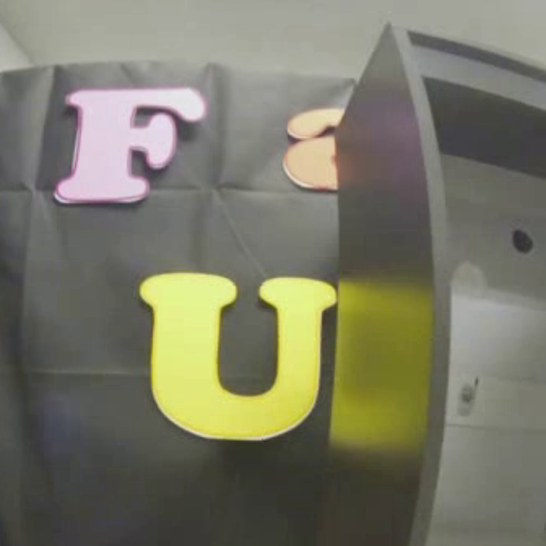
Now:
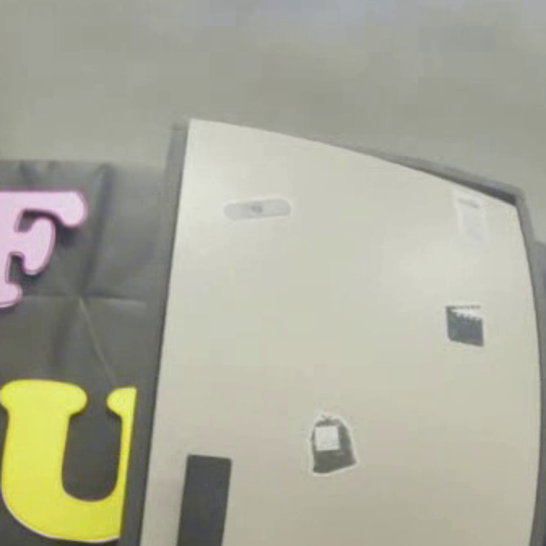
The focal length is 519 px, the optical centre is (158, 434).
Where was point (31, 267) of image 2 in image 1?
[156, 161]
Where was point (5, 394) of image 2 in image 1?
[147, 289]
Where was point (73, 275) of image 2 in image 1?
[202, 168]
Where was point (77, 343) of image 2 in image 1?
[216, 236]
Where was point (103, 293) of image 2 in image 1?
[236, 185]
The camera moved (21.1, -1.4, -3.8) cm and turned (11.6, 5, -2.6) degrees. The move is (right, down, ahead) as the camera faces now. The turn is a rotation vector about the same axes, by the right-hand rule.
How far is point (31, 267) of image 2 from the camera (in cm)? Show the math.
Match in image 1: (156, 161)
Lens distortion: too large to triangulate
Depth by eye ≈ 106.0 cm
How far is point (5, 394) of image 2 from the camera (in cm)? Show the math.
Match in image 1: (147, 289)
Lens distortion: too large to triangulate
Depth by eye ≈ 98.3 cm
